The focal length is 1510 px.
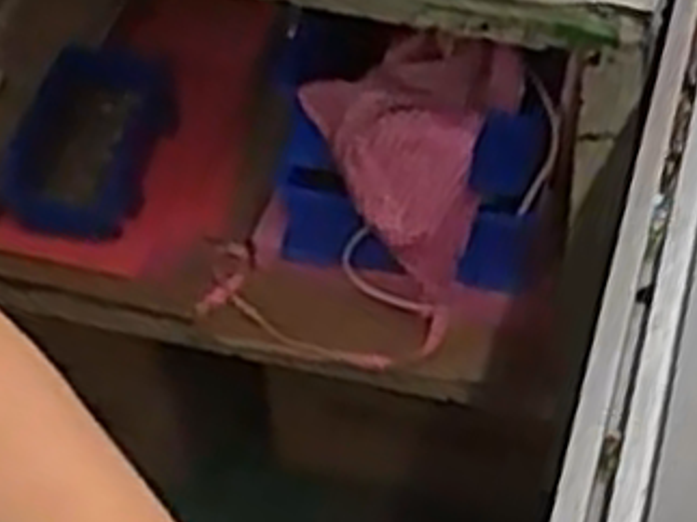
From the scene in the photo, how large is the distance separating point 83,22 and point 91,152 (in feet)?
0.374

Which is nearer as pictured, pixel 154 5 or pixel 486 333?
pixel 486 333

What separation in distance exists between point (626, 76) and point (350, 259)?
335 mm

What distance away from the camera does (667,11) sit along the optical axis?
34.97 inches

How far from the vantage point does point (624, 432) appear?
71.5cm

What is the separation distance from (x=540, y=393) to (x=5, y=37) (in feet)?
1.884

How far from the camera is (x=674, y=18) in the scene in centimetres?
90.1

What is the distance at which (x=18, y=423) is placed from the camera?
33.8cm

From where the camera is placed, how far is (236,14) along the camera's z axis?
1365 millimetres

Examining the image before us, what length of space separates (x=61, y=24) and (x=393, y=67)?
0.384 meters

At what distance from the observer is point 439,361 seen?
1172mm

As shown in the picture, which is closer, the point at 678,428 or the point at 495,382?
the point at 678,428

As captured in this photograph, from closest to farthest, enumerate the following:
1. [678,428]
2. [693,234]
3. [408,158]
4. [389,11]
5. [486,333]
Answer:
[678,428] → [693,234] → [389,11] → [408,158] → [486,333]

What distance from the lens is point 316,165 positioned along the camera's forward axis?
3.768 feet

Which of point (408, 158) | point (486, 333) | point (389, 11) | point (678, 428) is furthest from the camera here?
point (486, 333)

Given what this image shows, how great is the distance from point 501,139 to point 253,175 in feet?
0.980

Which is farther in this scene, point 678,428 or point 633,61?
point 633,61

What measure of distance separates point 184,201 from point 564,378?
0.400 metres

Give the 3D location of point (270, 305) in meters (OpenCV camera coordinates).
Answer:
(-0.062, 0.035, 1.221)

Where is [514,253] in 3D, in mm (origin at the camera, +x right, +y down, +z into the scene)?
(126, -6, 1138)

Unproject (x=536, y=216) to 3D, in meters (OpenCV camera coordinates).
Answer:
(0.140, -0.033, 1.120)

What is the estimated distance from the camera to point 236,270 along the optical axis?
1238mm

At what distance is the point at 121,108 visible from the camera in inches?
52.58
